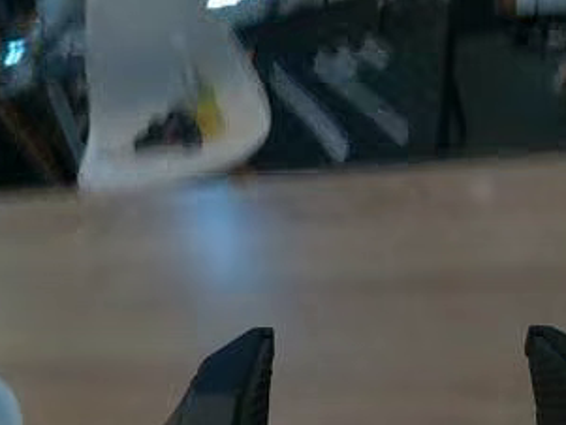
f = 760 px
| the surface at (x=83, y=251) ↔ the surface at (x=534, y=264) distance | 31.9 centimetres |
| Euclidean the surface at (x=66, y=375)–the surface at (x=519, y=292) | 24.9 centimetres |
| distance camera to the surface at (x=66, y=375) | 41.8 centimetres |
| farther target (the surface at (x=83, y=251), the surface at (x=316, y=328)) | the surface at (x=83, y=251) |
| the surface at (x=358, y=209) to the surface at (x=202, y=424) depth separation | 44.0 centimetres |
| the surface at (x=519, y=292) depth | 39.7 centimetres |
